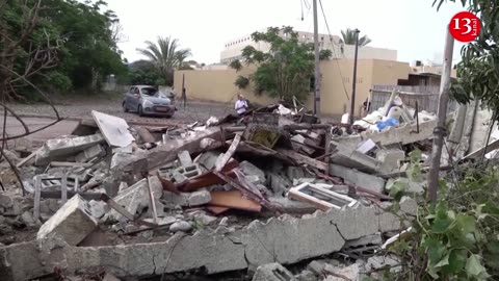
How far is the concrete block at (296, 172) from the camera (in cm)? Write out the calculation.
Edges: (286, 173), (305, 173)
Actual size ≈ 31.4 cm
Size in pixels = 305 − 286 = 19 px
Focal length ≈ 490 px
Distance from the camera = focal length × actual size / size in pixels = 490 × 31.4 / 19 = 809.8 cm
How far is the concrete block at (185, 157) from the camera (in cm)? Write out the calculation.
Edges: (181, 151), (188, 166)
Actual size ≈ 24.5 cm
Size in pixels = √((188 − 181)² + (166 − 151)²) = 17 px
Distance from the camera = focal length × actual size / size in pixels = 490 × 24.5 / 17 = 706.2 cm
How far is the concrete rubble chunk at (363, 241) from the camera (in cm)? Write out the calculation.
Edges: (345, 242), (382, 238)
Actual size ≈ 37.9 cm
Size in pixels = √((382 − 345)² + (242 − 238)²) = 37 px
Distance from the camera = focal length × actual size / size in pixels = 490 × 37.9 / 37 = 501.9 cm
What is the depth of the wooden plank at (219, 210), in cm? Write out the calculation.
Edges: (206, 207), (228, 210)
Actual size ≈ 27.4 cm
Size in pixels = √((228 − 206)² + (210 − 207)²) = 22 px
Distance from the camera = focal length × actual size / size in pixels = 490 × 27.4 / 22 = 610.3 cm
